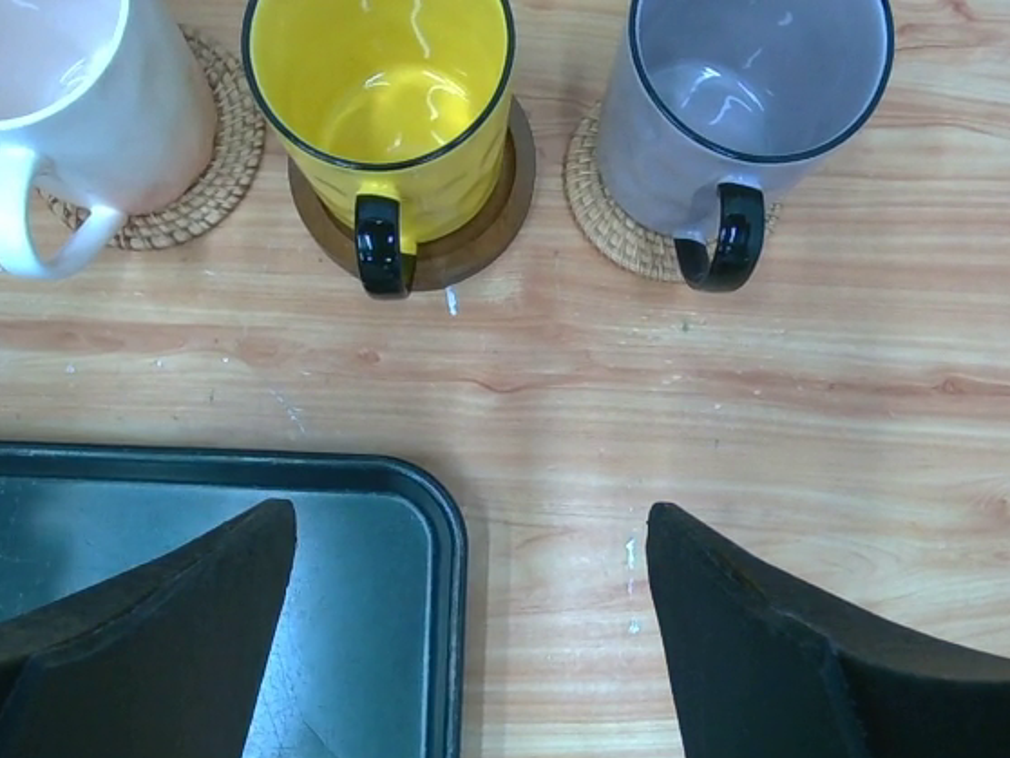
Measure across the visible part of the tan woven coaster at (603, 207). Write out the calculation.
Real size: about 7.4 cm
Edge pixels: (572, 136), (650, 279)
Apparent size = sqrt((650 - 572)^2 + (279 - 136)^2) = 163 px
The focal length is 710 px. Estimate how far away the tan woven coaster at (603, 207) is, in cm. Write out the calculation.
Depth = focal length * real size / apparent size = 710 * 7.4 / 163 = 32.2 cm
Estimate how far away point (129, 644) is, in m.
0.083
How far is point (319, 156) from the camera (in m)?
0.223
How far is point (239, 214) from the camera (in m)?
0.317
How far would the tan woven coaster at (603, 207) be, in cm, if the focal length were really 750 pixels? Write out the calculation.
Depth = focal length * real size / apparent size = 750 * 7.4 / 163 = 34.0 cm
